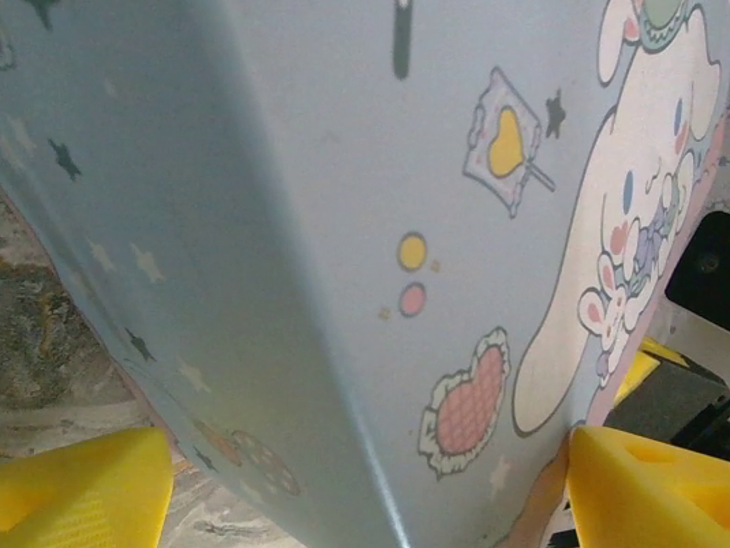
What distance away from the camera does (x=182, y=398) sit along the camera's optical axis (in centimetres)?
8.3

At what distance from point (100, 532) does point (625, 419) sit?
0.133m

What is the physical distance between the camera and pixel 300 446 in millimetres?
63

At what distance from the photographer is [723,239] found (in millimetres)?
187

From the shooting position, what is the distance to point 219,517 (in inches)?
5.29

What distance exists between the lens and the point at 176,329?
65 mm

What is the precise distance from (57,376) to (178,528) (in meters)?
0.051

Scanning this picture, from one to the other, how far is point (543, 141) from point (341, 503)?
0.051 metres

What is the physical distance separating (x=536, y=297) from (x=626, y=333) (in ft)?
0.153

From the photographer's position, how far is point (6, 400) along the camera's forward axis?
9.0cm

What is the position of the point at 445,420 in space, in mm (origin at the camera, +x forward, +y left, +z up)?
(62, -9, -17)

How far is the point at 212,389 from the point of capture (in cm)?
7.0

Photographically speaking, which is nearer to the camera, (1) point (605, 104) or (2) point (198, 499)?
(1) point (605, 104)

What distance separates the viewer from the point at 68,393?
0.098 m

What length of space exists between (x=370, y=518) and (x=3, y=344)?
6.8cm

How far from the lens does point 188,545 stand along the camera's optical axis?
0.129 meters

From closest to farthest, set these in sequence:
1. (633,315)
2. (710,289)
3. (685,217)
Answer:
(633,315), (685,217), (710,289)

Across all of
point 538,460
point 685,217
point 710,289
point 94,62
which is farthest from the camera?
point 710,289

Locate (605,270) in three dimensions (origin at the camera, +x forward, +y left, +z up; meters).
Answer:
(0.093, -0.041, 0.001)

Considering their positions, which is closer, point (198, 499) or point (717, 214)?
point (198, 499)

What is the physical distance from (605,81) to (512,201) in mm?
30

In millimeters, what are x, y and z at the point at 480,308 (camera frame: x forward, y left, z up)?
(64, -14, -4)

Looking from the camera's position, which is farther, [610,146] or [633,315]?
[633,315]
